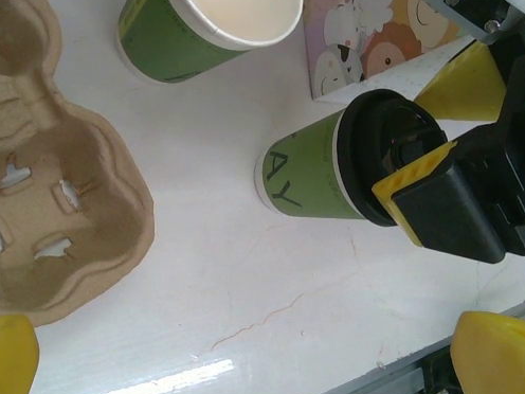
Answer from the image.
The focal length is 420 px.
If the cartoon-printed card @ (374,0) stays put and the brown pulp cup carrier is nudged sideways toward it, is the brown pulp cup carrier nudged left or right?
right

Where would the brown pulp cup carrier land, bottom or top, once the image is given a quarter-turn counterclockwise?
bottom

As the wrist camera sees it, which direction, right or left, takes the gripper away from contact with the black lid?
left

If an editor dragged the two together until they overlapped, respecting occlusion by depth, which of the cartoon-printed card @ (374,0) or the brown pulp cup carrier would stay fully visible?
the brown pulp cup carrier

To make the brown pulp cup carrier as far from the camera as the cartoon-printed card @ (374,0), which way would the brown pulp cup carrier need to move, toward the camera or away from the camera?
away from the camera

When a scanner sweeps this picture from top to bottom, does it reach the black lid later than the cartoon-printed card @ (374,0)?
yes

